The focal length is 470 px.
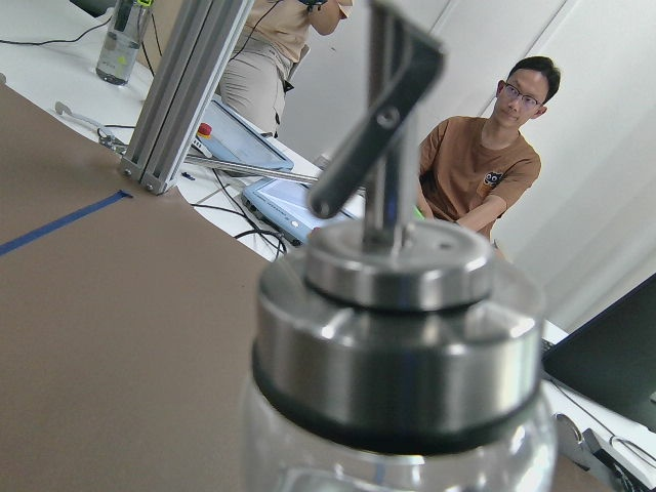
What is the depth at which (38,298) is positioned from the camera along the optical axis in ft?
1.332

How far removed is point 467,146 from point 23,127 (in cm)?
163.9

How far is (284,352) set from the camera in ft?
0.606

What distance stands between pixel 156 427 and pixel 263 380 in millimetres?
223

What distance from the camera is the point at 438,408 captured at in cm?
17.1

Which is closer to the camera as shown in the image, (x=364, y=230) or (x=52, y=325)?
(x=364, y=230)

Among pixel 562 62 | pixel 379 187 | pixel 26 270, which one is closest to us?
pixel 379 187

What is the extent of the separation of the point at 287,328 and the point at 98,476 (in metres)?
0.237

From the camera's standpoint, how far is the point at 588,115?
7.200ft

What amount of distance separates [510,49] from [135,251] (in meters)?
2.145

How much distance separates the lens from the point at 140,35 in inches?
39.97

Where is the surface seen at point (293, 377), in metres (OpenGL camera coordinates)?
(-0.014, -0.051, -0.183)

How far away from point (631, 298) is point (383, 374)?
603 mm

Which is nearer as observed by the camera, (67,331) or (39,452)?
(39,452)

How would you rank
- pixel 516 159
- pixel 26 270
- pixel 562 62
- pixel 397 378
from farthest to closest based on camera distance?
pixel 562 62, pixel 516 159, pixel 26 270, pixel 397 378

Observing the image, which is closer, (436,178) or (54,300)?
(54,300)

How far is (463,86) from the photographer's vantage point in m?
2.259

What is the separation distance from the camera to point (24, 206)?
0.479 m

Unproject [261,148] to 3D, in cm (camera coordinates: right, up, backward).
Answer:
(-15.8, 22.6, -111.0)

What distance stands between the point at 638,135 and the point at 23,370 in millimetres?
2531

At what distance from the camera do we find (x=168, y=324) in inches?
18.12

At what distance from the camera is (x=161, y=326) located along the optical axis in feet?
1.488

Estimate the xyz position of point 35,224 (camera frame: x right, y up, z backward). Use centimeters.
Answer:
(-29.1, 1.9, -46.8)
